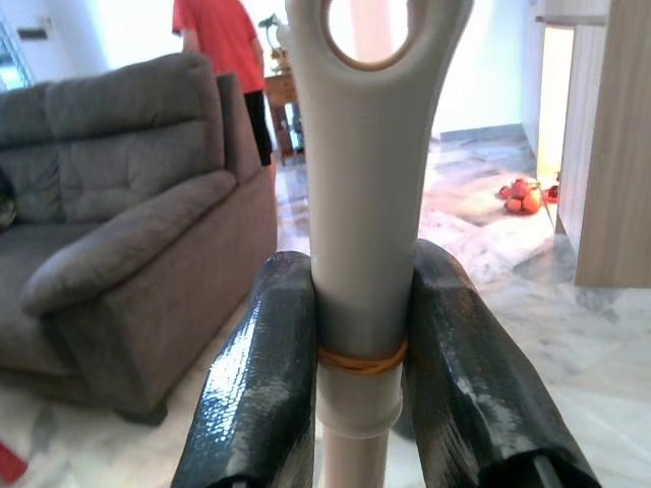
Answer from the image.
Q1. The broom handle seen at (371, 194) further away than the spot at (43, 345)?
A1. Nope.

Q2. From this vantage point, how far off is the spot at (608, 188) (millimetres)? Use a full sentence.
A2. Measured from the camera, the spot at (608, 188) is 1162 mm away.

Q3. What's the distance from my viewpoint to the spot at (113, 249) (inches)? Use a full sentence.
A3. From the viewpoint of this photo, the spot at (113, 249) is 36.6 in away.

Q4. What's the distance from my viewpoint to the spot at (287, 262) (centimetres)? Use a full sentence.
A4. Along the camera's viewing axis, the spot at (287, 262) is 8.5 cm out.

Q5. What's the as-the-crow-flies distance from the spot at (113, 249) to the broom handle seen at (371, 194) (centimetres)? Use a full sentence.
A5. Measured point to point, the spot at (113, 249) and the broom handle seen at (371, 194) are 99.1 cm apart.

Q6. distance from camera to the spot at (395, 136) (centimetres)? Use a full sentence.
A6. Measured from the camera, the spot at (395, 136) is 6.2 cm away.

